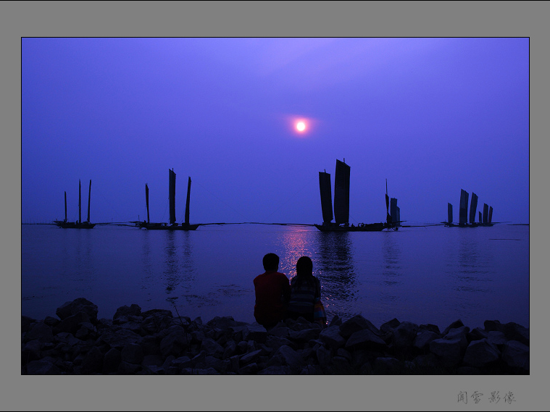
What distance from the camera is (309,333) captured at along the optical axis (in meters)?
4.20

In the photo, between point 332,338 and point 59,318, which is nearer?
point 332,338

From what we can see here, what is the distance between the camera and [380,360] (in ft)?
11.3

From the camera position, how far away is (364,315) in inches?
300

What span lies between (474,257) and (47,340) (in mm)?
24725

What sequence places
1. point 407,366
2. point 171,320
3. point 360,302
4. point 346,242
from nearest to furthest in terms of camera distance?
point 407,366, point 171,320, point 360,302, point 346,242

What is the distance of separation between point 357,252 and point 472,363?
25.4m

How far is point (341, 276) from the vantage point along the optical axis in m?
14.1

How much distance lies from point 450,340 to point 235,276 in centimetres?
1115

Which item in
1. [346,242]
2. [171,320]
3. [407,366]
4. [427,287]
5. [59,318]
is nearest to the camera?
[407,366]

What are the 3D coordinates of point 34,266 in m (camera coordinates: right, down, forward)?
(-12.50, 3.17, 17.42)

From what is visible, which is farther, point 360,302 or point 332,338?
point 360,302

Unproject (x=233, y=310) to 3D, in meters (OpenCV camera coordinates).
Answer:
(-1.00, 2.53, 8.09)

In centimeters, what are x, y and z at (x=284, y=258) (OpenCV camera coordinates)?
(66, 370, 2365)

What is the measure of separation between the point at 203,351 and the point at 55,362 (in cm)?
178

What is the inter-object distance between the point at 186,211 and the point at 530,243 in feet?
209

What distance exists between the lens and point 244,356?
361cm

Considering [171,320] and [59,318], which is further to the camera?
[59,318]

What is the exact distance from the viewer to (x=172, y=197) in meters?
58.5

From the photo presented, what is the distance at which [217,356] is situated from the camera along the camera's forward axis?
394cm

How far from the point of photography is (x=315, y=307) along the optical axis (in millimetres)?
4979

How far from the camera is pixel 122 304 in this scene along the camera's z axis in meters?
9.03

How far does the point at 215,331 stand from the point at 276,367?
1552 millimetres
